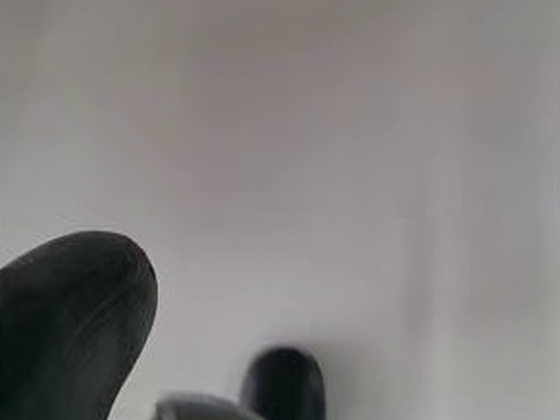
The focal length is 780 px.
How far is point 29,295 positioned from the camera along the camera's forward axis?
3.16 inches

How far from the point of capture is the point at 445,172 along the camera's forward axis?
679 millimetres

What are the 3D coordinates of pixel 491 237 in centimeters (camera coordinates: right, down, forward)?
(17.9, 2.3, 66.2)

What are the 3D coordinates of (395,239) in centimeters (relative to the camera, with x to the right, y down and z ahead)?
(9.7, 2.5, 66.8)

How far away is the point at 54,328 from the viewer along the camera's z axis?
0.08 meters

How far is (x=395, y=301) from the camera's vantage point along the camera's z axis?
2.153ft

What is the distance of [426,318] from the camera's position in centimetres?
65.1

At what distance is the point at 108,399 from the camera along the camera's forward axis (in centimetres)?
9.4

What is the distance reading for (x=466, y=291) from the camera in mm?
654

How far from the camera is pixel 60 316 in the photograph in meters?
0.08

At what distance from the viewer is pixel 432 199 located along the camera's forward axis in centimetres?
67.4

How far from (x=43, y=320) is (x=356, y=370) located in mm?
587

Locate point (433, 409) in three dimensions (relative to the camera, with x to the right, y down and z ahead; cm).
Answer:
(12.3, 16.0, 63.6)
